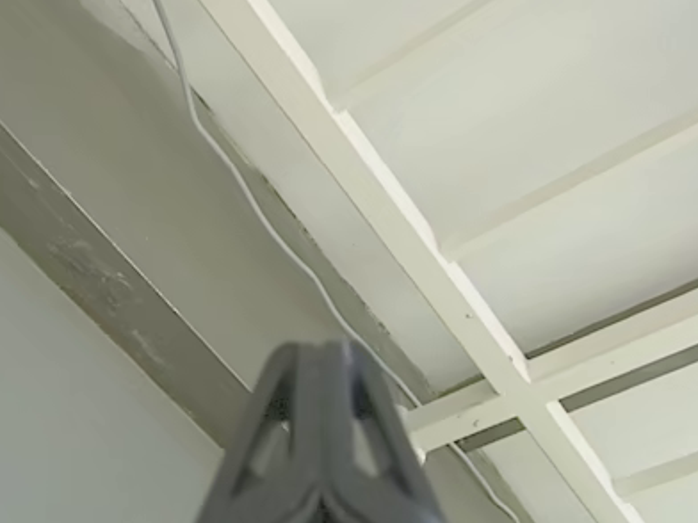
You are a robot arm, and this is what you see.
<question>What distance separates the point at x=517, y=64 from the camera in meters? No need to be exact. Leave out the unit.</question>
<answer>0.97</answer>
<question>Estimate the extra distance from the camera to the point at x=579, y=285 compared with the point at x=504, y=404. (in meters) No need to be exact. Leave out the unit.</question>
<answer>0.16</answer>
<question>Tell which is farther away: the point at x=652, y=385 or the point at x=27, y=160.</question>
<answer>point at x=652, y=385</answer>
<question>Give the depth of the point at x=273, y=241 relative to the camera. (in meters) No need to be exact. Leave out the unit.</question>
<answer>0.96</answer>
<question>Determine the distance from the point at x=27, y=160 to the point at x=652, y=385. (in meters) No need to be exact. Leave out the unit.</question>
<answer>0.82</answer>
